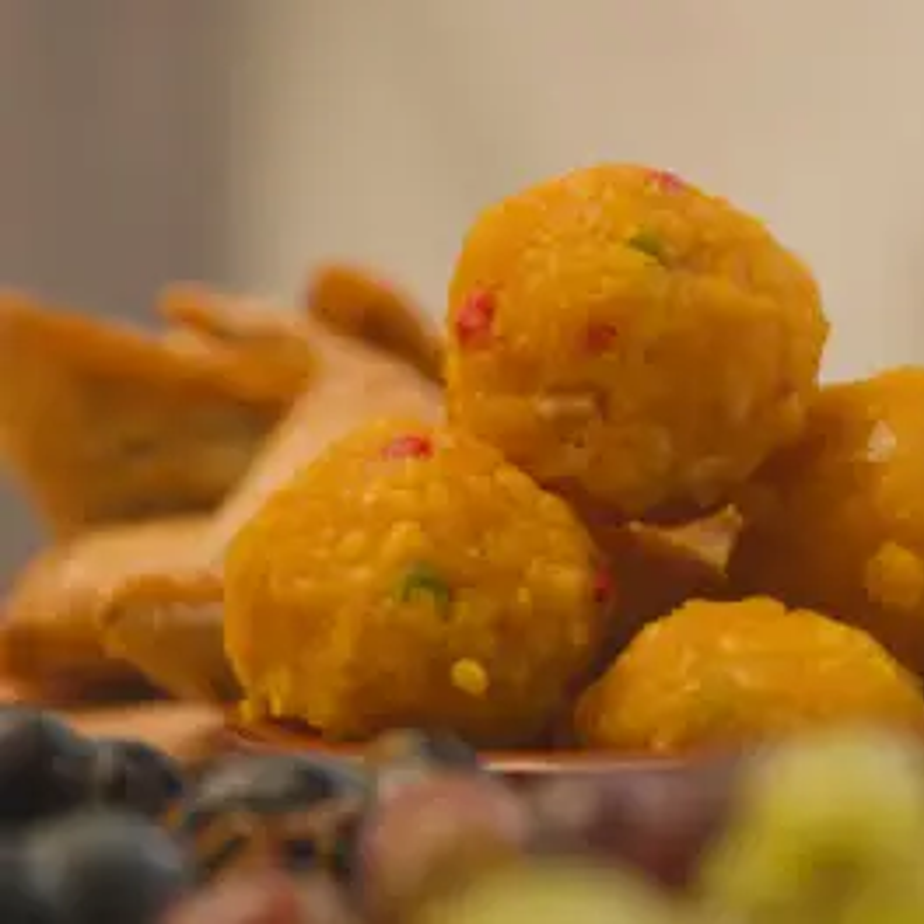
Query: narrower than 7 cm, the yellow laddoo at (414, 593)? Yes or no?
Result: yes
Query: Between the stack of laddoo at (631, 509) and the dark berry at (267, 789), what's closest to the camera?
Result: the dark berry
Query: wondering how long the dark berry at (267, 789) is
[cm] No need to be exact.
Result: 2 cm
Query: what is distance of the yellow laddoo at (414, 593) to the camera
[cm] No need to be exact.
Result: 44 cm
